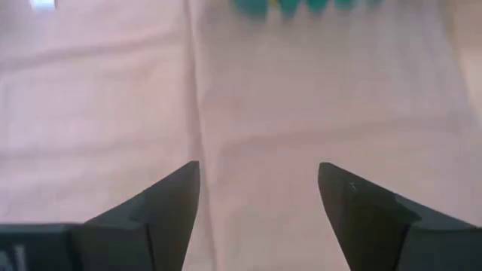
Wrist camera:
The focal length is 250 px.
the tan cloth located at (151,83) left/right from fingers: 0.098 metres to the left
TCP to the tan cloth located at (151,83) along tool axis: 0.147 metres
